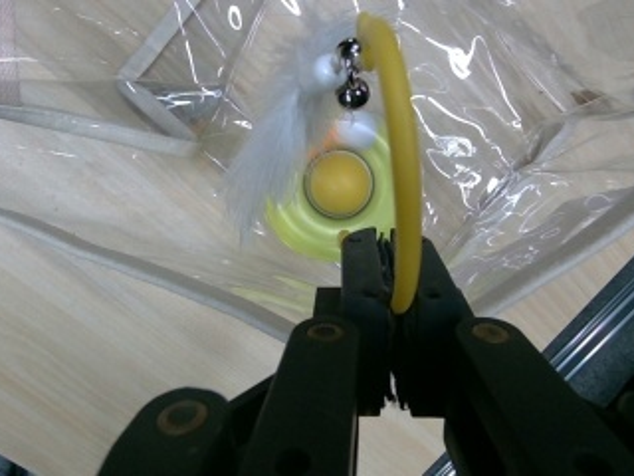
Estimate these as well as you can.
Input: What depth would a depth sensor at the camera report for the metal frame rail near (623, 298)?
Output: 42.9 inches
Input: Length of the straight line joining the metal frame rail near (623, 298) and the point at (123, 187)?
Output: 49.3 inches
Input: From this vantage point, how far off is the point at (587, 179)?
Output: 12.3 inches
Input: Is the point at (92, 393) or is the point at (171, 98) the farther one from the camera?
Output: the point at (92, 393)
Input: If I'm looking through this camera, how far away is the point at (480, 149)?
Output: 11.8 inches
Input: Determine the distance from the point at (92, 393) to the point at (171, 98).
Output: 8.2 inches
